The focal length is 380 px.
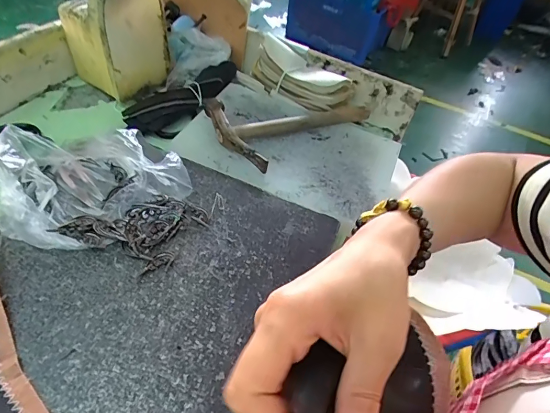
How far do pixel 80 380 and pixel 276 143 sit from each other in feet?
1.193

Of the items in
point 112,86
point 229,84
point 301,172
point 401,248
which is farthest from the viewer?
point 229,84

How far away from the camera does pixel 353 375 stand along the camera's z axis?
0.172m

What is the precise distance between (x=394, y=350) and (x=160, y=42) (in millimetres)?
572

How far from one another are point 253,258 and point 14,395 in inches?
9.12

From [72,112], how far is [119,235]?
27.4cm

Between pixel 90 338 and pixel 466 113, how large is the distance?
2631 millimetres

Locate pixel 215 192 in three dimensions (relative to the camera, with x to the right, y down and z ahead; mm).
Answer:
(-73, -17, 464)

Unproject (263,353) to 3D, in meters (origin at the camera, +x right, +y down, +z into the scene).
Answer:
(-0.005, 0.060, 0.157)

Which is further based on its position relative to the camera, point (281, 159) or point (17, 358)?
point (281, 159)

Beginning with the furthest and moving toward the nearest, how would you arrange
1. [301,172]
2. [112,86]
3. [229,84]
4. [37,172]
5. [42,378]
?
[229,84]
[112,86]
[301,172]
[37,172]
[42,378]

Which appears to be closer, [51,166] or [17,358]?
[17,358]

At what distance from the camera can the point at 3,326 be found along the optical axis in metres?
0.325

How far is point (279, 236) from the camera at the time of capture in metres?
0.437

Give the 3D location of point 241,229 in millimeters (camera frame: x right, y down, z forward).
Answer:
(-38, 26, 437)

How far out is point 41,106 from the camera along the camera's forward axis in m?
0.565

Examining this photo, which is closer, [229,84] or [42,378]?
[42,378]

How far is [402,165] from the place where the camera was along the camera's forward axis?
0.882 metres

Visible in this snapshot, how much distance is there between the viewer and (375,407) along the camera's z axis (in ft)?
0.552

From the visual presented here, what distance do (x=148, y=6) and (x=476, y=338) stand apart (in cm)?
76.9

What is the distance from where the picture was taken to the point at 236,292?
384mm

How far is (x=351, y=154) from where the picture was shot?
0.560 meters

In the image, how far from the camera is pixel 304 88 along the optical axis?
594mm
